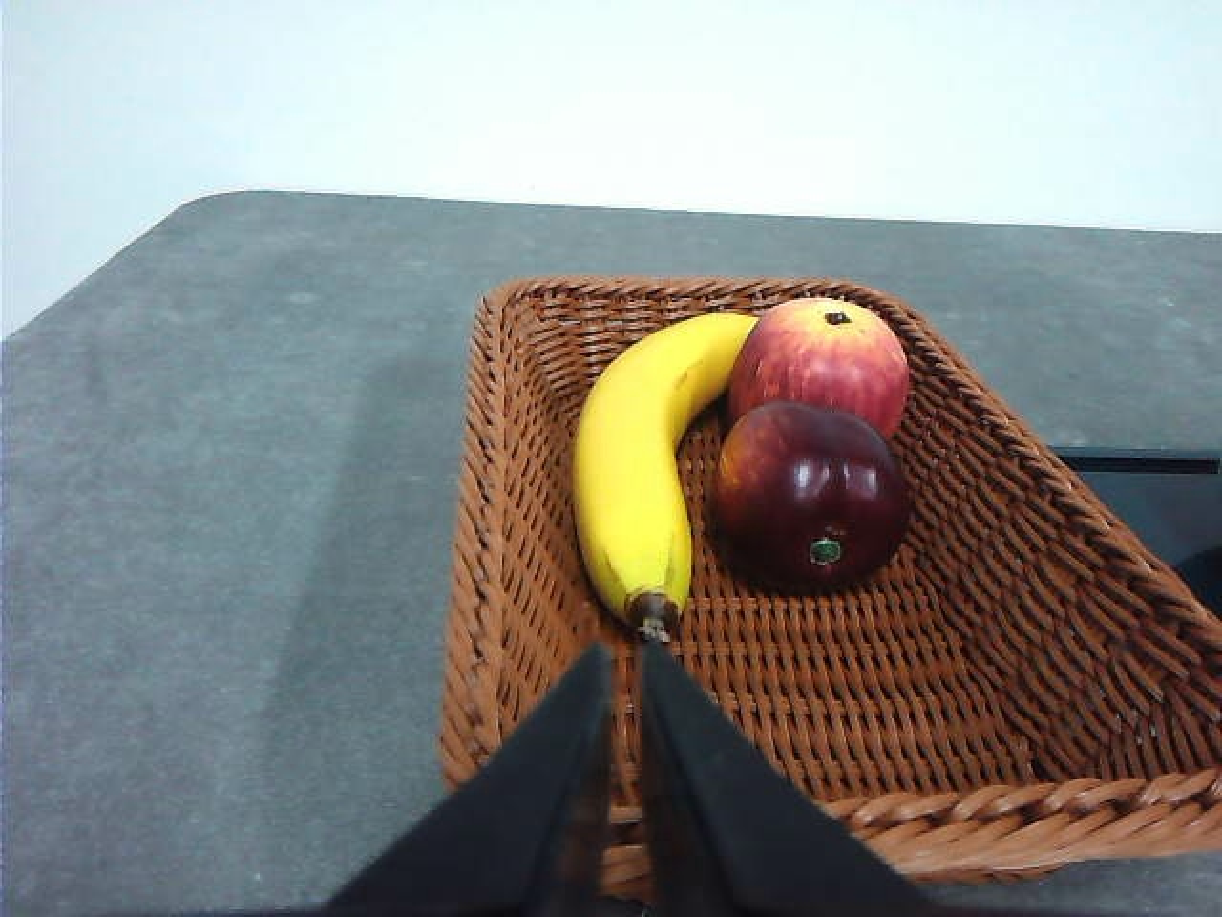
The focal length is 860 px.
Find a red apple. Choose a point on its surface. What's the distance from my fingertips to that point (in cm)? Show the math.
Where the fingertips would meet: pixel (632, 667), depth ≈ 12.3 cm
Red apple: pixel (820, 365), depth ≈ 32.2 cm
Ahead = object depth − fingertip depth = 32.2 − 12.3 = 19.9 cm
Right of the fingertips ≈ 7.1 cm
Down from the fingertips ≈ -6.4 cm
Straight-line distance = √(ahead² + right² + down²) = √(19.9² + 7.1² + (-6.4)²) = 22.1 cm
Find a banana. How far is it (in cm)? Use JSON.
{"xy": [634, 461], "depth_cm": 29.5}
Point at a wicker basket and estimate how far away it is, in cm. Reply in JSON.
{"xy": [955, 631], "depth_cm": 29.0}
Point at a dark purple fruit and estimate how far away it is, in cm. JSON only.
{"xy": [808, 491], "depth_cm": 27.4}
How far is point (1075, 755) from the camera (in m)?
0.24
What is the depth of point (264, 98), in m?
0.64
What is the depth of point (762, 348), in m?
0.34
